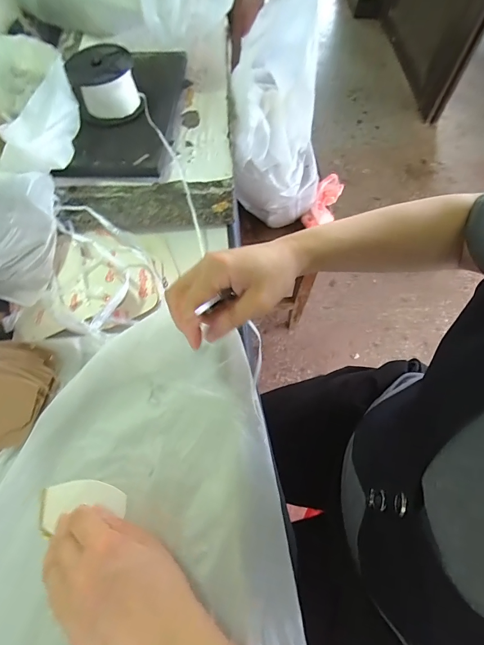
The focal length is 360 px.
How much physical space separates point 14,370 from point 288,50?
0.759 m

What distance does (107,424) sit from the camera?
352 millimetres

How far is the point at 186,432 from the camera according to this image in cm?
34.6

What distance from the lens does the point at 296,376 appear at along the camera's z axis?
45.70 inches

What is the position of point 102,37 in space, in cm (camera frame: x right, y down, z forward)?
(-25.1, -51.4, 65.1)

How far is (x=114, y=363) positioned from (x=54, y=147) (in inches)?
10.72

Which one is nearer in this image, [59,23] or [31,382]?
[31,382]

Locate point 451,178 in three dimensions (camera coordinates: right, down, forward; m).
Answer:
(1.002, -0.687, 1.725)

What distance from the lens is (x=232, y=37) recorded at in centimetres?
183.4

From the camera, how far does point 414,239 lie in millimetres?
352

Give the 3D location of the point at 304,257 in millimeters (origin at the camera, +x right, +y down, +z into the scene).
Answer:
(55, -57, 317)

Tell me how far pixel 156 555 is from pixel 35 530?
12.7cm

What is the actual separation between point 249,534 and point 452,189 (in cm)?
194.6

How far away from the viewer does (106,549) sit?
0.839ft

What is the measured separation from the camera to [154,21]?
51.7 cm

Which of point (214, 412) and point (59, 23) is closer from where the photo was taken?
point (214, 412)

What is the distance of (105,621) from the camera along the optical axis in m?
0.237

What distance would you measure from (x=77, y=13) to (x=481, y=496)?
2.879 ft

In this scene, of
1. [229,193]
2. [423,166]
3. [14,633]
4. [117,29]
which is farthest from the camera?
[423,166]

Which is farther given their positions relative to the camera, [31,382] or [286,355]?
[286,355]

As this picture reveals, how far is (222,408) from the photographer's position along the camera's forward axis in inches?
13.96

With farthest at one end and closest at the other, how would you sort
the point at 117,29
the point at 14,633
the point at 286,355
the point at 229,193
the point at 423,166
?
the point at 423,166 > the point at 286,355 > the point at 117,29 > the point at 229,193 > the point at 14,633

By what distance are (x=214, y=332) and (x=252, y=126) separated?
40.5 centimetres
